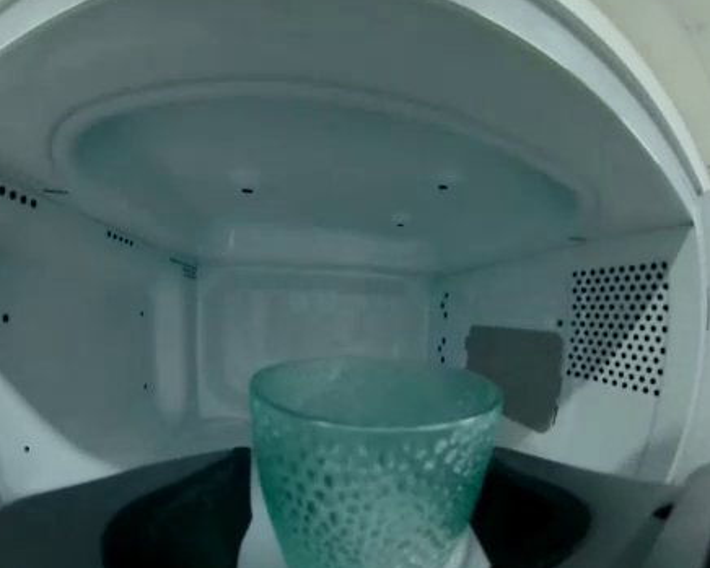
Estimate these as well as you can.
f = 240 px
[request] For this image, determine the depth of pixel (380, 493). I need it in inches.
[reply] Approx. 1.5 in
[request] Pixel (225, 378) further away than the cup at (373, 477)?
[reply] Yes
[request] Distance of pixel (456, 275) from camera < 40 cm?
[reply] Yes
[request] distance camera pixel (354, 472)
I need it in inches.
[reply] Approx. 1.5 in
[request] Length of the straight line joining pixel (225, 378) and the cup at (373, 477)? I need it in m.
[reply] Approx. 0.258 m
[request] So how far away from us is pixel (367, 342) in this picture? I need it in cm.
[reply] Approx. 26.8 cm
